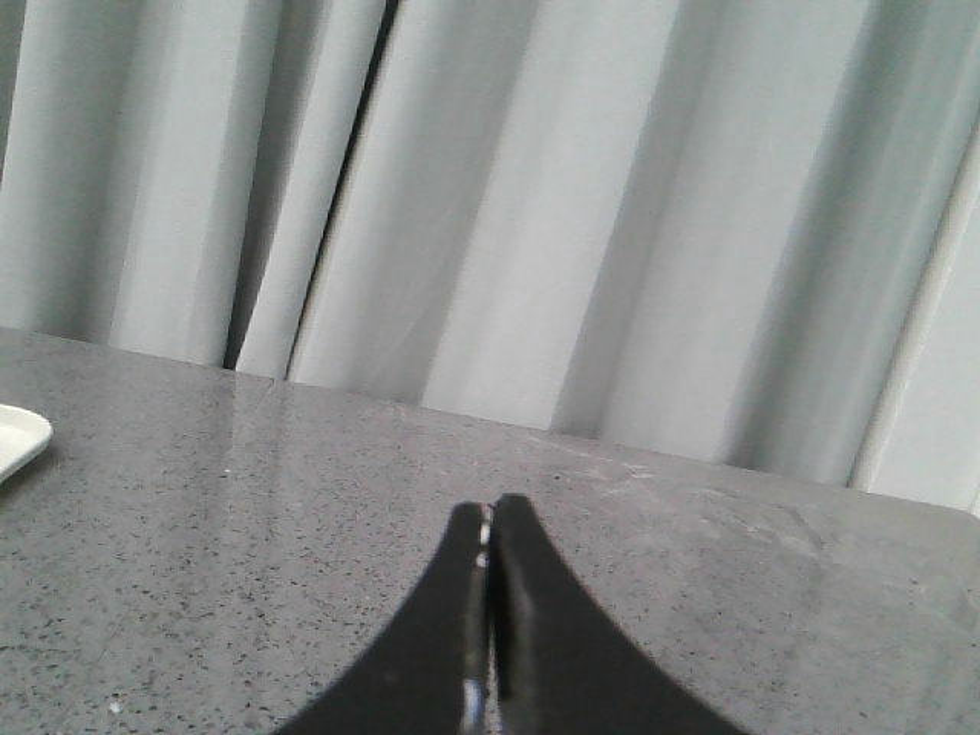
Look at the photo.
How much lateral travel brings the tool tip in line with the plate at (25, 432)? Spell it out.
Answer:
Left: two hundred fifty-four millimetres
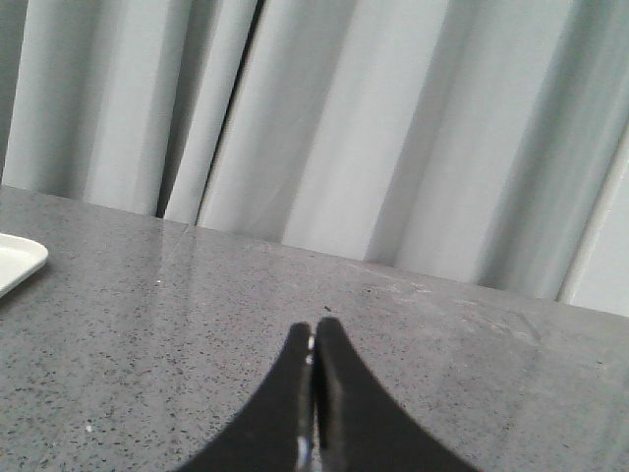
How much lateral travel brings the tool tip in line with the plate at (23, 256)? Spell it out.
Answer:
Left: two hundred forty-nine millimetres
